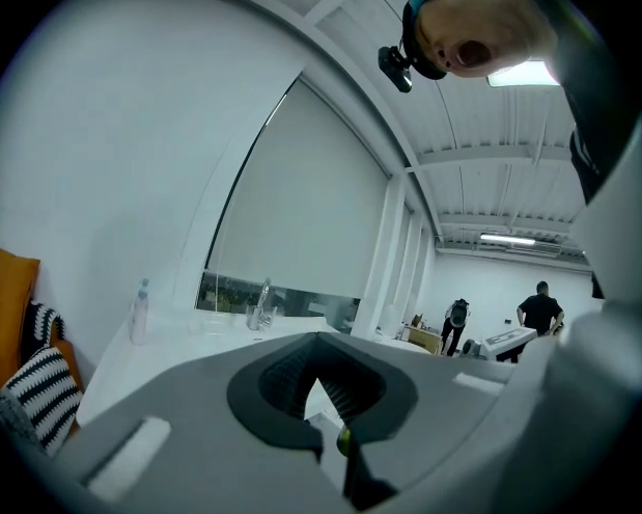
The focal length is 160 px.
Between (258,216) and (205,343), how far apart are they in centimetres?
66.6

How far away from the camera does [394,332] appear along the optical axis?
2334 millimetres

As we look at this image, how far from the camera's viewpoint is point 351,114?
1.17m

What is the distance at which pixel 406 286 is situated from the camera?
245.8 cm

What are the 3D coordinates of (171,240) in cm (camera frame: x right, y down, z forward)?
(-54.8, -6.1, 43.9)

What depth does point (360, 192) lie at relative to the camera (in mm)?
1470

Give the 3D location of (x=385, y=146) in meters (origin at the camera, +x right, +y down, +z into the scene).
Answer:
(0.726, -1.226, 1.474)

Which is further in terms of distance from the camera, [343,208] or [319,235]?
[343,208]

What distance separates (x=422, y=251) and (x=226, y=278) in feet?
11.87

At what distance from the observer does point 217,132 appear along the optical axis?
0.48m

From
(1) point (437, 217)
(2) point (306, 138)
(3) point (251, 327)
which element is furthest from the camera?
(1) point (437, 217)

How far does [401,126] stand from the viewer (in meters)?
1.36

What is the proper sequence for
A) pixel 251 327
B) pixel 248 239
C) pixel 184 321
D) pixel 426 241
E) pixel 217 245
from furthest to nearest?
1. pixel 426 241
2. pixel 248 239
3. pixel 217 245
4. pixel 251 327
5. pixel 184 321

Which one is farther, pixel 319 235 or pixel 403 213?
pixel 403 213

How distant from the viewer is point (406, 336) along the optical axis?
2.01 meters

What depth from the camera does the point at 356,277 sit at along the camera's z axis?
5.130 ft

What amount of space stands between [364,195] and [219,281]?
4.832 feet

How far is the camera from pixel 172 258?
0.45m

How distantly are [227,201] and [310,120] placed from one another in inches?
35.38

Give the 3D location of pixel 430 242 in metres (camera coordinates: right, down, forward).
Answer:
(2.588, -0.338, 3.271)

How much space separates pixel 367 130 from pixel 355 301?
2102 millimetres

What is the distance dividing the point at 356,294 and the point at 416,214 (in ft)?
6.82

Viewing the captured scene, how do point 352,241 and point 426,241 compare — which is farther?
point 426,241
